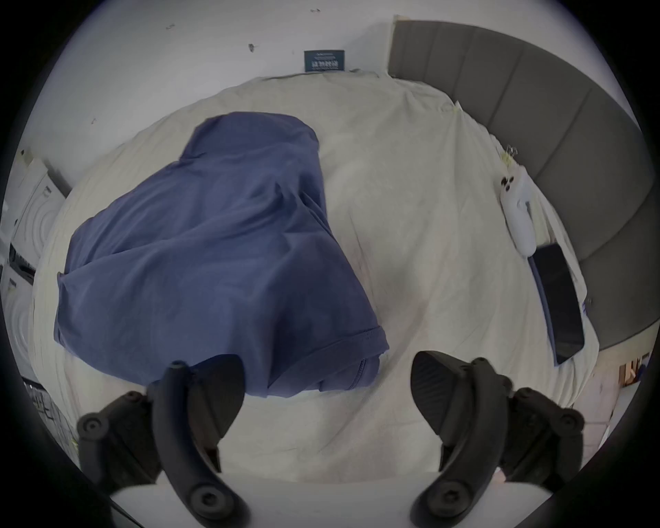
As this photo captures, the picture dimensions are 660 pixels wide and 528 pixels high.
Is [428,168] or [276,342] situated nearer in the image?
[276,342]

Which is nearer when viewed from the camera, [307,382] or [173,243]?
[307,382]

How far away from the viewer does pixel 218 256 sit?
16.1cm

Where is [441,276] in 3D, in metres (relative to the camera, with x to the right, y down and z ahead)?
(0.100, 0.011, 0.158)

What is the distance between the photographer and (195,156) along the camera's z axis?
0.210m

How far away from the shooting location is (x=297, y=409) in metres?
0.119

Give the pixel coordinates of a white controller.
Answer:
[517, 218]

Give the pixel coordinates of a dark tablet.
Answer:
[558, 303]

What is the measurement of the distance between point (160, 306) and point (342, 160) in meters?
0.260

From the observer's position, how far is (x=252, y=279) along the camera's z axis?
0.185 meters

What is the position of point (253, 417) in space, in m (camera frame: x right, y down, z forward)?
(-0.060, 0.119, 0.114)

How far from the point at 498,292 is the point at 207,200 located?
328 millimetres

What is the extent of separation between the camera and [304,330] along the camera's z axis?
0.572ft

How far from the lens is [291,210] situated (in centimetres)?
17.6

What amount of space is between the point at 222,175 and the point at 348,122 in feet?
0.696

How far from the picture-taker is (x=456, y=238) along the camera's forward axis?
0.173 meters

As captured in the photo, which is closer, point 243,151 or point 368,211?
point 368,211

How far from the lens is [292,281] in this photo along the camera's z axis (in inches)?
7.52

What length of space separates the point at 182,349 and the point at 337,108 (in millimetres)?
448
